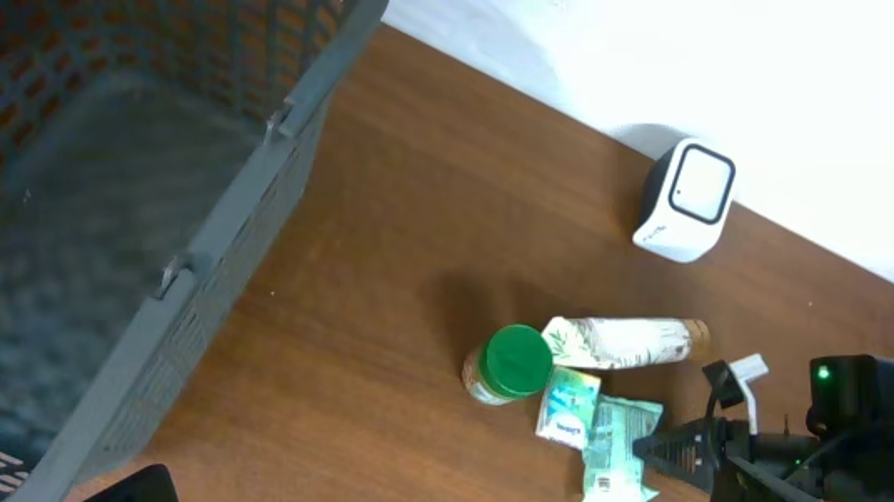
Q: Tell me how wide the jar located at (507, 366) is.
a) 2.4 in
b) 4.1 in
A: a) 2.4 in
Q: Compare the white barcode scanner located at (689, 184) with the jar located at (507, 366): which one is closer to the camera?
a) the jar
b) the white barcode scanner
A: a) the jar
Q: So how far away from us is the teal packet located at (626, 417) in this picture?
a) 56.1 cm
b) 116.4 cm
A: a) 56.1 cm
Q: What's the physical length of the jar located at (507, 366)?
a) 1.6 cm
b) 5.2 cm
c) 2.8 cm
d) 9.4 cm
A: d) 9.4 cm
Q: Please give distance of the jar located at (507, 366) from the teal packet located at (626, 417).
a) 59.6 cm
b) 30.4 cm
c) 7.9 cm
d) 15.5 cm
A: d) 15.5 cm
